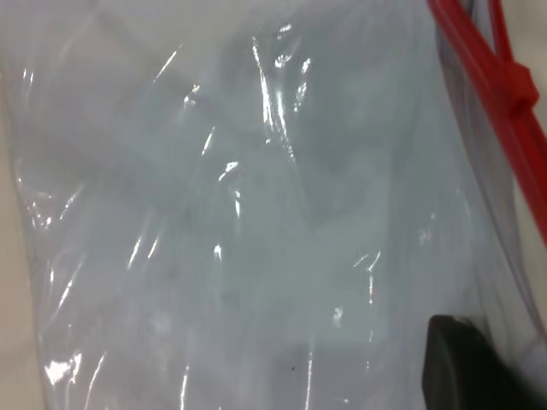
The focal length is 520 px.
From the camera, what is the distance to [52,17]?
0.253 metres

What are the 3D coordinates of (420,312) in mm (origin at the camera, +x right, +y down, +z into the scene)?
(46, 31, 157)

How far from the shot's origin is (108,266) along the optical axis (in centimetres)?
19.6

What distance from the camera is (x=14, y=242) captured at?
222mm

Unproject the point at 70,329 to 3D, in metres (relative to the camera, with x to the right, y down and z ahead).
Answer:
(-0.073, 0.044, 0.193)

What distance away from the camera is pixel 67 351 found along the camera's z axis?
0.192m

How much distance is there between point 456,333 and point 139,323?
0.113m

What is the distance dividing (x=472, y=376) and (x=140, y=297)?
0.407 ft

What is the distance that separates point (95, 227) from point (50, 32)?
0.356 ft

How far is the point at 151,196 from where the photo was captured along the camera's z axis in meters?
0.200

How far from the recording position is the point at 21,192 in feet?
0.749

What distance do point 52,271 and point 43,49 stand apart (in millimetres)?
114

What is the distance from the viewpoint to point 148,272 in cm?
19.1

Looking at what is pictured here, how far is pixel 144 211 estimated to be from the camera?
0.651 ft

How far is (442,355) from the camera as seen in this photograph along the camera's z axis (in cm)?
10.6

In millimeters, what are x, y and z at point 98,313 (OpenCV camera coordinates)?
(-63, 38, 194)

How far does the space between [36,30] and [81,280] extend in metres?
0.131
